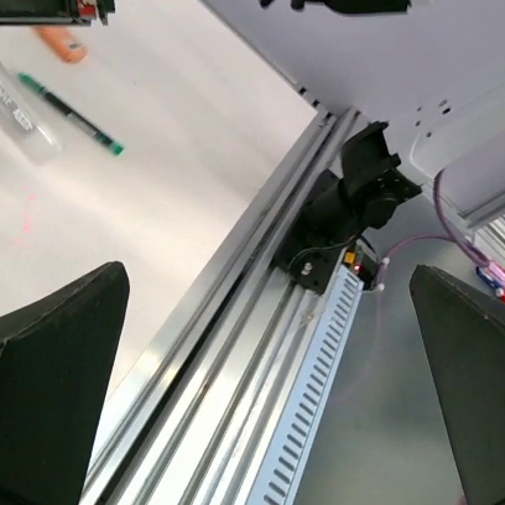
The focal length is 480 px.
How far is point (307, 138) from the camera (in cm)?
70.2
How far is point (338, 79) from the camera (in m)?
0.81
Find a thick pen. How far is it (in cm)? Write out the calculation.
Location: (26, 79)
Endpoints: (18, 74), (120, 152)
Size in pixels = sqrt((120 - 18)**2 + (152 - 74)**2) = 128 px
Actual size ~ 11.6 cm
Distance from the camera = focal length * actual size / size in pixels = 480 * 11.6 / 128 = 43.5 cm
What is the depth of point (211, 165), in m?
0.55
